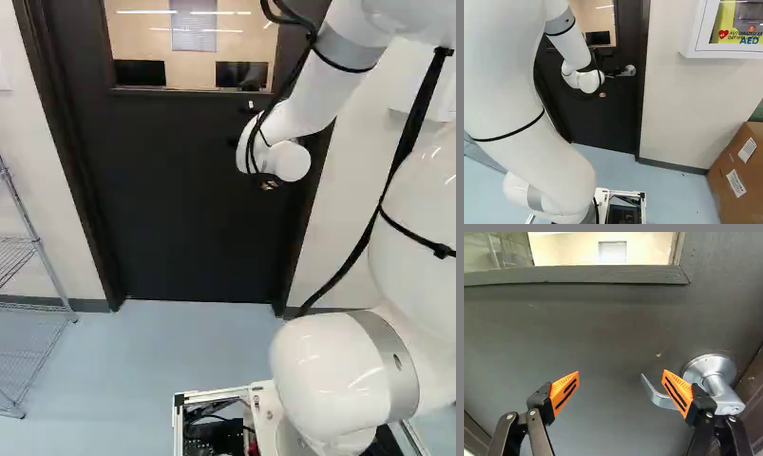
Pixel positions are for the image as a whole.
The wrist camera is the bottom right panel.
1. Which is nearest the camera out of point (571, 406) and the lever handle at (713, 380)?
the lever handle at (713, 380)
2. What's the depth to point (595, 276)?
~5.8 inches
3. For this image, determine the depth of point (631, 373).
~8.7 inches
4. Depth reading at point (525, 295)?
~7.1 inches
